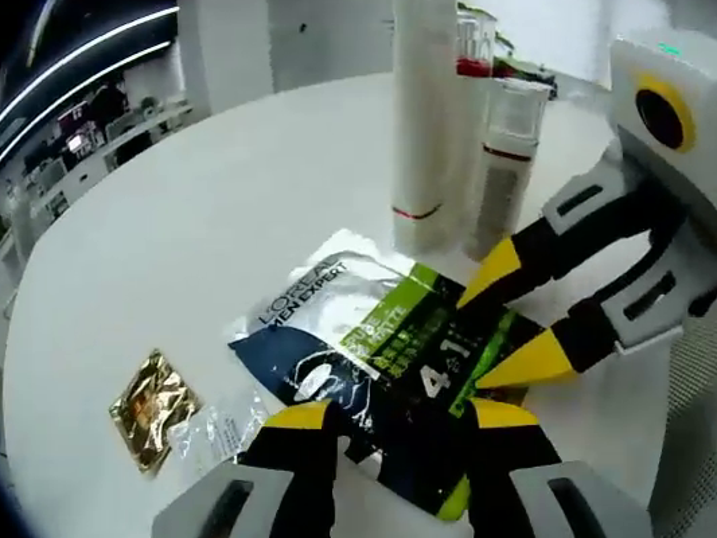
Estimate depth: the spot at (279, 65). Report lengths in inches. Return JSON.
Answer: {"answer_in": 102.2}
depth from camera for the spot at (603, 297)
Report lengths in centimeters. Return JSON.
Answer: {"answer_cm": 8.0}
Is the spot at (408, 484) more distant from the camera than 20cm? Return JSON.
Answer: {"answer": false}
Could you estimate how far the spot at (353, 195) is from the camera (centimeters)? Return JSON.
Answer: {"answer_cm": 26.1}
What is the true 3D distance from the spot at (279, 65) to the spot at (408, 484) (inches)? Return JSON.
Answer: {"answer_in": 143.3}
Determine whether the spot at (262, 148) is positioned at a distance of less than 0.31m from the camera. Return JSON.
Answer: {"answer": false}
